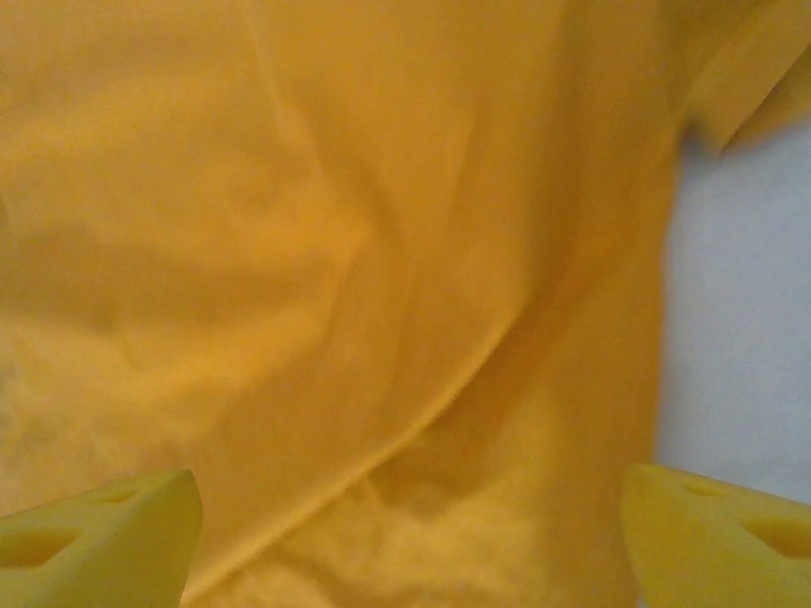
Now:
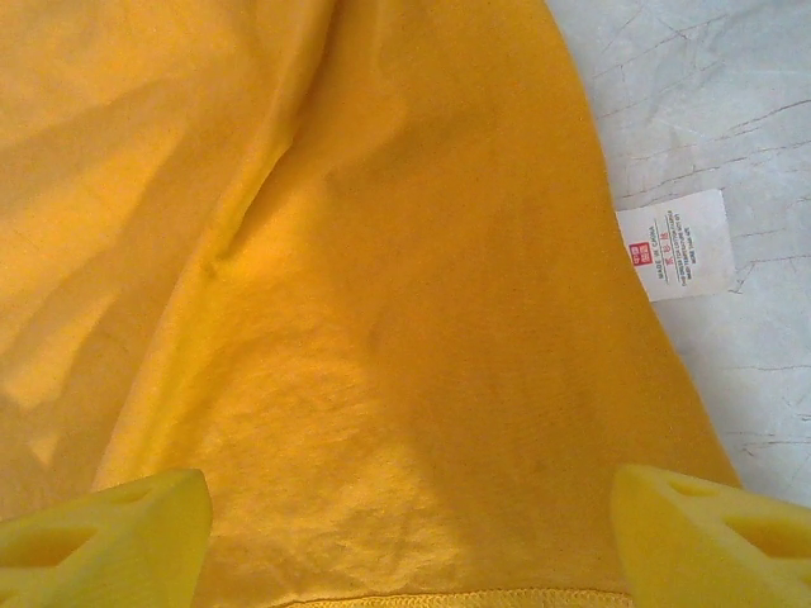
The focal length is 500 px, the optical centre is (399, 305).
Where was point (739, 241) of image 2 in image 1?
out of view
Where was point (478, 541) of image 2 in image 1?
out of view
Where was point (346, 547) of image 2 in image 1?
out of view
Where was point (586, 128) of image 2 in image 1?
out of view
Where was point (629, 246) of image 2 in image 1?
out of view
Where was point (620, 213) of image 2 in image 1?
out of view
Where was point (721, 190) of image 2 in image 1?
out of view
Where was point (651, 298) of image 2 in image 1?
out of view
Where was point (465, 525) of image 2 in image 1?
out of view
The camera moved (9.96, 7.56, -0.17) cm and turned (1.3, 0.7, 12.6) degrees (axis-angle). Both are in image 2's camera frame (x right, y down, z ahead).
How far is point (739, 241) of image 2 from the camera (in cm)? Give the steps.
Match in image 1: out of view, so can't triangulate
Depth ≈ 14.7 cm
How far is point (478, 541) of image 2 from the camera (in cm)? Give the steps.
Match in image 1: out of view, so can't triangulate
Depth ≈ 17.9 cm
